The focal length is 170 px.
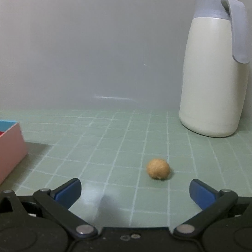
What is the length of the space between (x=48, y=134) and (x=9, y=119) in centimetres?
18.9

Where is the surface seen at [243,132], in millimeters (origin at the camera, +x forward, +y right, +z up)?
(302, 251, -10)

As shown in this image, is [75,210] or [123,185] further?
[123,185]

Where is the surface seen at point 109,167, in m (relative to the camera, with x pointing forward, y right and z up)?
(0.227, -0.023, -0.056)

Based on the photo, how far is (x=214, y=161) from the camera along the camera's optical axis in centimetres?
22.9

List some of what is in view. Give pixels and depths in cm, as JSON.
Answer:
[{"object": "small tan round fruit", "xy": [158, 169], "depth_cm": 19.1}, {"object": "cream thermos jug", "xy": [213, 76], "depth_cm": 24.4}]

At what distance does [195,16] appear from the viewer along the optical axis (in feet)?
0.81

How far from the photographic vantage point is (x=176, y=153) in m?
0.25

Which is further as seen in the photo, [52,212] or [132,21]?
[132,21]

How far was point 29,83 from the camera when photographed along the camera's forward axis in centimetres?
48.7

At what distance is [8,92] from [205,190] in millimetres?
674

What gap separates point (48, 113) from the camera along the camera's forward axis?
1.357 ft

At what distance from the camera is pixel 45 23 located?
0.39 meters

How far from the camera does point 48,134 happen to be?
0.31 meters

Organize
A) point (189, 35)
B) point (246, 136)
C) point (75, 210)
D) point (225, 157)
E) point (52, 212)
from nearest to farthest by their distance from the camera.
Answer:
1. point (52, 212)
2. point (75, 210)
3. point (225, 157)
4. point (189, 35)
5. point (246, 136)

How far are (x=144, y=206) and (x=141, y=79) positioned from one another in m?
0.32

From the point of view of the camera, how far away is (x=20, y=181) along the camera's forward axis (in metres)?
0.20

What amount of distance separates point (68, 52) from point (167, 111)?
31.0cm
